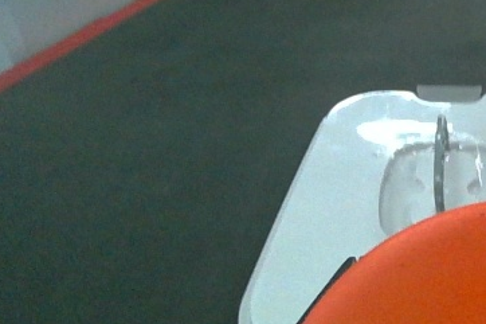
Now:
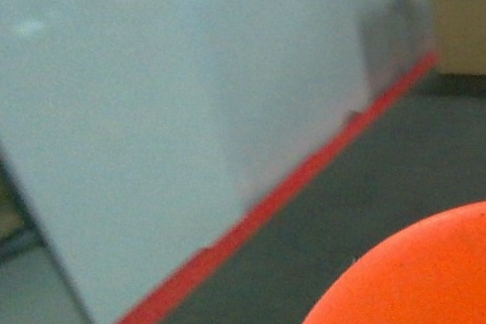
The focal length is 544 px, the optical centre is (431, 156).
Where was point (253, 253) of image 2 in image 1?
[30, 90]
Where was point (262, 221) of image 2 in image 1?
[40, 67]
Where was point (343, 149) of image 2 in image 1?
[135, 14]
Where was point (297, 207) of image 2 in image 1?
[83, 55]
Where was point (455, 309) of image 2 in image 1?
moved
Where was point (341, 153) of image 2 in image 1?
[134, 17]
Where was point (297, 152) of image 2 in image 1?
[79, 13]
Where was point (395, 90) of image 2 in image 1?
out of view
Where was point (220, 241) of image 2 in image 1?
out of view
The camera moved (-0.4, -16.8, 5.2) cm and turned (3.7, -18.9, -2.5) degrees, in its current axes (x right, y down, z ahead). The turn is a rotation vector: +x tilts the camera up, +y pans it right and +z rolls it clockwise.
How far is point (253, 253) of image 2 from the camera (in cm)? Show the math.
Same point in image 1: (30, 90)
Lens distortion: small
Without the rotation = (30, 90) rotated by (-3.7, 18.9, 2.5) degrees = (263, 122)
Shift in y = 122 - 253 = -131 px
Pixels from centre = 122 - 156 = -34 px
Depth = (focal length * move down - pixels from centre * move ahead) / shift = (544 * (-16.8) - (-34) * 5.2) / (-131) = (-9139.2 - (-176.8)) / (-131) = -8962.4 / (-131) = 68.4 cm
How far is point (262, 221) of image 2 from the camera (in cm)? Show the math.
Same point in image 1: (40, 67)
Lens distortion: small
Without the rotation = (40, 67) rotated by (-3.7, 18.9, 2.5) degrees = (271, 103)
Shift in y = 103 - 221 = -118 px
Pixels from centre = 103 - 156 = -53 px
Depth = (focal length * move down - pixels from centre * move ahead) / shift = (544 * (-16.8) - (-53) * 5.2) / (-118) = (-9139.2 - (-275.6)) / (-118) = -8863.6 / (-118) = 75.1 cm
